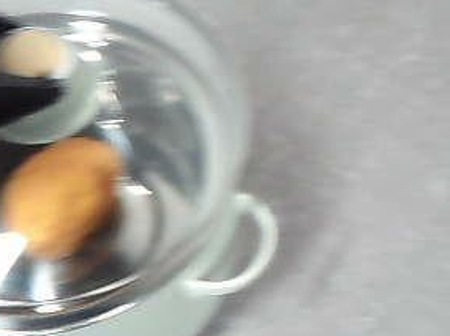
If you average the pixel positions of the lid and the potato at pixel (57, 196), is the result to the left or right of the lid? left
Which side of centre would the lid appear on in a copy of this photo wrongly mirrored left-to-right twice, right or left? left
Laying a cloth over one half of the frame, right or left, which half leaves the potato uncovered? right
